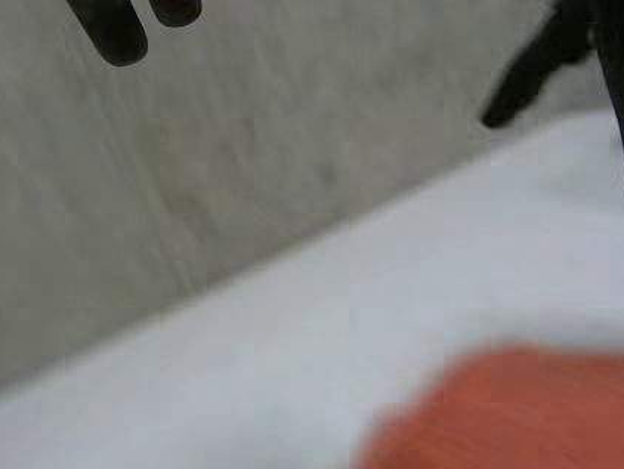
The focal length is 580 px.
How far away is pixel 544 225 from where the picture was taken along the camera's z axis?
0.509 m

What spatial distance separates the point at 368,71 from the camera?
2.424ft

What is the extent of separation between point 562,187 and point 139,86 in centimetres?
45.9

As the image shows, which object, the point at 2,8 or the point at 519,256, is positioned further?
the point at 2,8

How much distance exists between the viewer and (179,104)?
639 mm

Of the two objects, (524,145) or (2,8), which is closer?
(2,8)

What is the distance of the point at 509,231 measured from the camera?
528mm

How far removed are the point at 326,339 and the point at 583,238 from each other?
0.726 feet

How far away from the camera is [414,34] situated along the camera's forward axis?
0.764 metres

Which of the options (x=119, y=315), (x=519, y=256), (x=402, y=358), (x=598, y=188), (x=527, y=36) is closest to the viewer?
(x=402, y=358)

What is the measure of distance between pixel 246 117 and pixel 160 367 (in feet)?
0.985

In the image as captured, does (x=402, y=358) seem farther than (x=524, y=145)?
No

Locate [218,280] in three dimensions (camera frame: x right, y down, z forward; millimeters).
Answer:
(-107, 52, 684)

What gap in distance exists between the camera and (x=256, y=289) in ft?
2.065

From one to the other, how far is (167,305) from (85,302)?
8.5 cm

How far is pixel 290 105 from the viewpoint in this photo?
2.289ft

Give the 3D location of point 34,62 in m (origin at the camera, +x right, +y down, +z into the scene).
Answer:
(-0.271, -0.169, 0.573)

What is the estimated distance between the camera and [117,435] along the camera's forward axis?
1.402 ft

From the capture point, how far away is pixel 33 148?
1.912ft

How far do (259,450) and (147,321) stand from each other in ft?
1.103

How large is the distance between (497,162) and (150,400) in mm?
543

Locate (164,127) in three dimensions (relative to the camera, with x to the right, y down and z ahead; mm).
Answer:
(-159, -117, 636)

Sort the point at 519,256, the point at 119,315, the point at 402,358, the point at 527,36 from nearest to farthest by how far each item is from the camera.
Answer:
the point at 402,358 → the point at 519,256 → the point at 119,315 → the point at 527,36
